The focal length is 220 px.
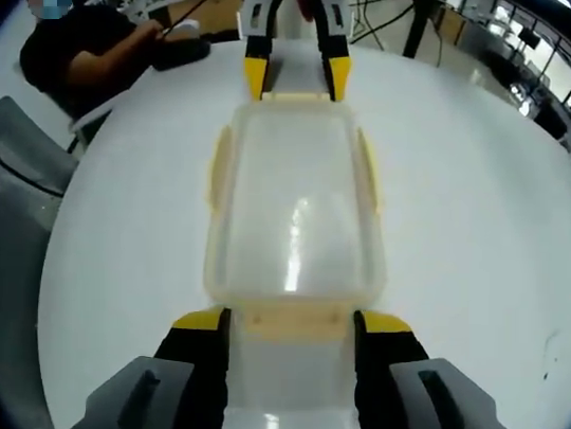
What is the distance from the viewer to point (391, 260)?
13.5cm

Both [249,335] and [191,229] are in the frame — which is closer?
[249,335]

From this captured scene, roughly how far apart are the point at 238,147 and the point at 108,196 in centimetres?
13.2

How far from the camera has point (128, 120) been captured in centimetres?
20.5

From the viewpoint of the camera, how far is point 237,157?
16.9 centimetres

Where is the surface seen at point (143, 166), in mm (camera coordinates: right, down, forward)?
(-129, -43, 171)

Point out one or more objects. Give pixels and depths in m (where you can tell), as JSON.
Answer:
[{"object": "white round table", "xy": [470, 220], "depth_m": 0.145}, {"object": "clear plastic food container", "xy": [295, 204]}]

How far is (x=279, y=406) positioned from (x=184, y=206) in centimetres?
15.0

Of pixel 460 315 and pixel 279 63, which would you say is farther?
pixel 279 63

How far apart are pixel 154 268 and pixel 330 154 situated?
0.512 ft

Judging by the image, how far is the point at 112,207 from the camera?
154 millimetres

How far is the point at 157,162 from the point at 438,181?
0.248 meters

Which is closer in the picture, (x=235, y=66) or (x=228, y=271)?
(x=228, y=271)

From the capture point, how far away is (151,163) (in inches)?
6.78

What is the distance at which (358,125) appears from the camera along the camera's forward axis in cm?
18.6

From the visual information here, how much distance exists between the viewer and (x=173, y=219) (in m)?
0.149

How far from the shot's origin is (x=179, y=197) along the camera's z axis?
6.17 inches

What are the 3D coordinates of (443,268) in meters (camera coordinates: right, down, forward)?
(0.114, 0.039, 0.130)
